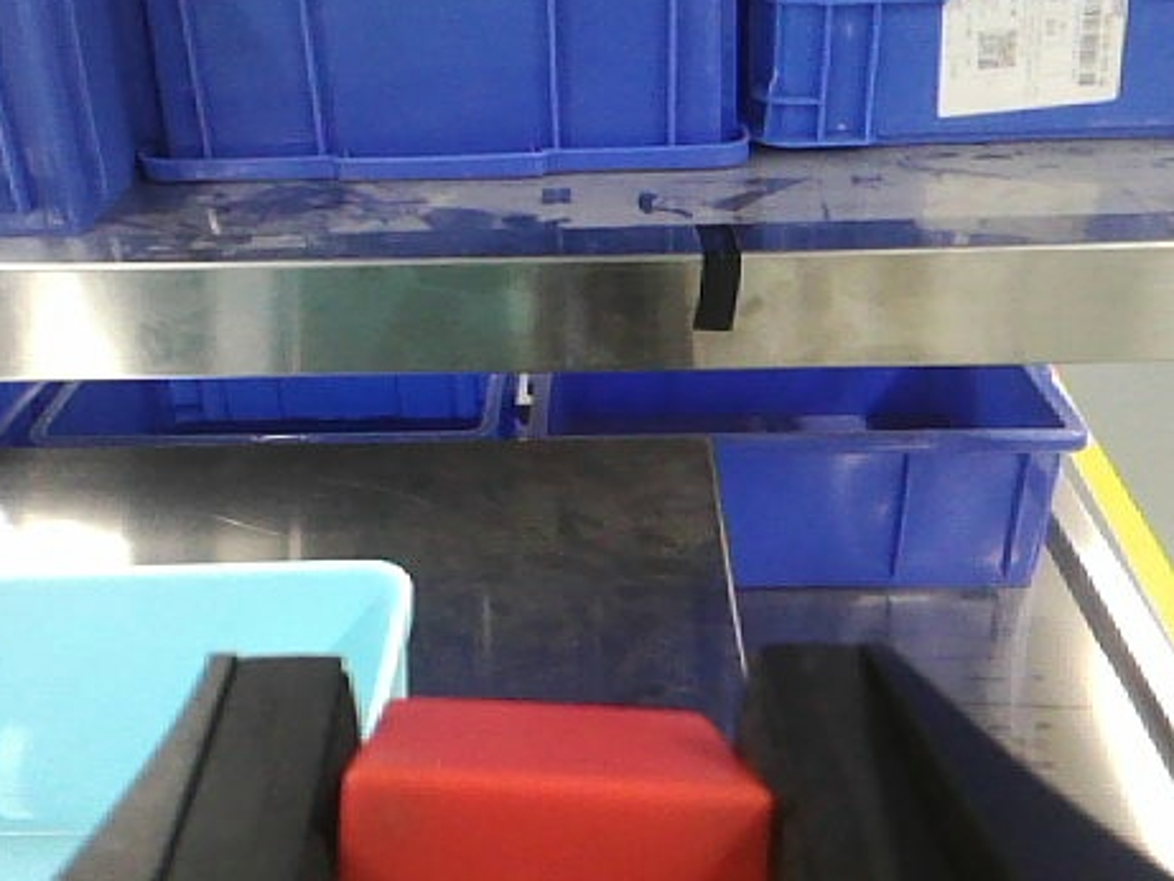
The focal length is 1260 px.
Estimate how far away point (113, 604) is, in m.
0.373
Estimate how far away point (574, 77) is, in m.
0.709
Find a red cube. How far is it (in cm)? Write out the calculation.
Pixel: (556, 864)
Opposite edges: (339, 870), (765, 870)
Span in pixels = 765 - 339 = 426 px
Real span ≈ 3.2 cm
Depth = focal length · real span / span in pixels = 1260 · 3.2 / 426 = 9.5 cm
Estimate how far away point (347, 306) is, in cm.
57.8
